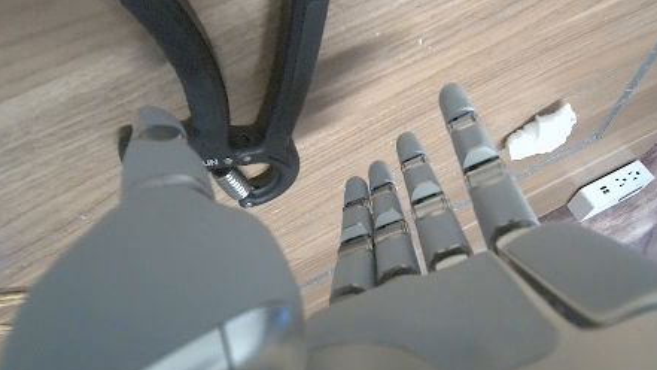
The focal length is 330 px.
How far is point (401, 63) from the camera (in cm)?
22.6
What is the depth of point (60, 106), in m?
0.160
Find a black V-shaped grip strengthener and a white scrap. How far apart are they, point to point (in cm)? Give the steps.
Black V-shaped grip strengthener: pixel (231, 146), depth ≈ 19.9 cm
White scrap: pixel (543, 135), depth ≈ 34.9 cm
Difference across the image ≈ 26.7 cm
Depth difference = 34.9 − 19.9 = 15.0 cm
Distance = √(difference across the image² + depth difference²) = √(26.7² + 15.0²) = 30.6 cm
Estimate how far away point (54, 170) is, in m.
0.185
